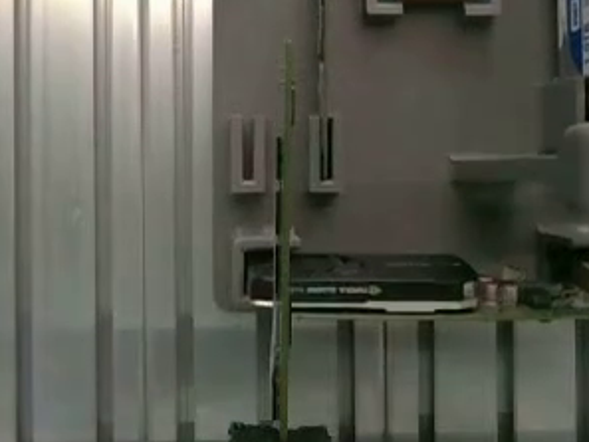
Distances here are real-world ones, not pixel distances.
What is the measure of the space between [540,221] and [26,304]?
25.5 cm

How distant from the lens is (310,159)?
361 millimetres

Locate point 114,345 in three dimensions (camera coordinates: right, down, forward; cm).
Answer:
(-8.9, 6.1, 38.4)

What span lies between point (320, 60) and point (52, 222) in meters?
0.152

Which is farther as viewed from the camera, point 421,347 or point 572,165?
point 421,347

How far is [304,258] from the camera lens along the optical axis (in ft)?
1.145

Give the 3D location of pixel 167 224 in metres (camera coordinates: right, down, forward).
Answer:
(-0.063, 0.002, 0.383)

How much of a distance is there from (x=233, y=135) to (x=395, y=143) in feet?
0.261

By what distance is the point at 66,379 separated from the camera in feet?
1.256

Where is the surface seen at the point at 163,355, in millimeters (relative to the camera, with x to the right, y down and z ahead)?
(-65, 66, 387)

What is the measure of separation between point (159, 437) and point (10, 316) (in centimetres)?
9.4

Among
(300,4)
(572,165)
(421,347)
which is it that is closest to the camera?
(572,165)

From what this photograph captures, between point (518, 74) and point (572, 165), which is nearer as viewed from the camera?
point (572, 165)

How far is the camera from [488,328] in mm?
401

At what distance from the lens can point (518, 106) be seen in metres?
0.388

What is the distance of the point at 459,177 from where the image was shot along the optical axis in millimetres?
378

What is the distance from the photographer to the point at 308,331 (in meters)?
0.393

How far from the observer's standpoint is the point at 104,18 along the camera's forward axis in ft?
1.232

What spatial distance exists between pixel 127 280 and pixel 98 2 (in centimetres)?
13.8

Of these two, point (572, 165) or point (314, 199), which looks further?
point (314, 199)

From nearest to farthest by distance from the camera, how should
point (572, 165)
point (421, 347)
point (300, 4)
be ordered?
point (572, 165)
point (300, 4)
point (421, 347)

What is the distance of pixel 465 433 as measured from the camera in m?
0.402
